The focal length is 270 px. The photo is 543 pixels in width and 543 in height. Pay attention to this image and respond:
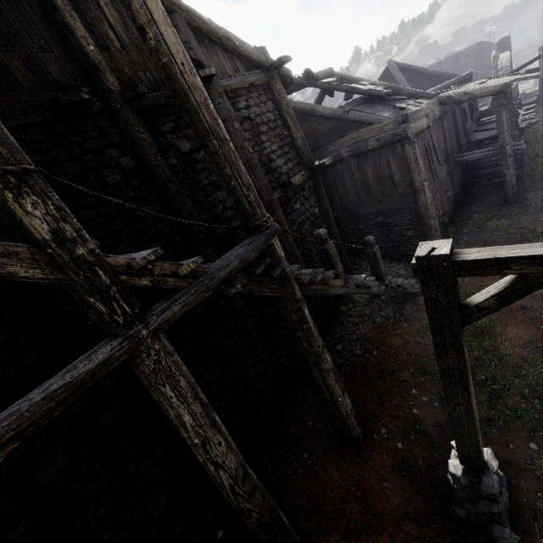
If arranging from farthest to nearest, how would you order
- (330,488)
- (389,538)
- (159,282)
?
(330,488)
(389,538)
(159,282)

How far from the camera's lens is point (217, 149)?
3.68 m

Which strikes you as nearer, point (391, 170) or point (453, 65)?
point (391, 170)

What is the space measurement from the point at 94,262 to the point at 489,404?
291 inches

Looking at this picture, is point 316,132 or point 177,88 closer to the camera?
point 177,88

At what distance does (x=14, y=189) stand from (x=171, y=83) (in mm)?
2219

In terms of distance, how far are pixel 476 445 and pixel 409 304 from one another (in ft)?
19.7

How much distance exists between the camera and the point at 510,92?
12.0 m

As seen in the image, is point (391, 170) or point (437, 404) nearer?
point (437, 404)

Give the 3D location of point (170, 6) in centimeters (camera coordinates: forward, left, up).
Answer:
(553, 207, 540)

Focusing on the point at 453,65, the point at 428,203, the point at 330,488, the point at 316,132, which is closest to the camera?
the point at 330,488

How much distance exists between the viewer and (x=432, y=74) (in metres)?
18.5

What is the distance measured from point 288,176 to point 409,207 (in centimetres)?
527

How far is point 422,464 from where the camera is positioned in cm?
523

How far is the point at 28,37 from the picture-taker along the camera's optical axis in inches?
158

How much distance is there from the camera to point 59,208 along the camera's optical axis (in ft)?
7.86

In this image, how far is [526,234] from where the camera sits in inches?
400

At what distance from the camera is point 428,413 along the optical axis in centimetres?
601

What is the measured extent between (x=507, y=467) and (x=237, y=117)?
29.8 ft

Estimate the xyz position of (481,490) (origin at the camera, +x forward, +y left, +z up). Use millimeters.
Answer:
(3762, -2909, -3039)

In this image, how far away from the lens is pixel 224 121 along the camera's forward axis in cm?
643

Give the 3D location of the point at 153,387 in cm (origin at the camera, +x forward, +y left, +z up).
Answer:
(292, 127, -124)

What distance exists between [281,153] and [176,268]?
5996mm
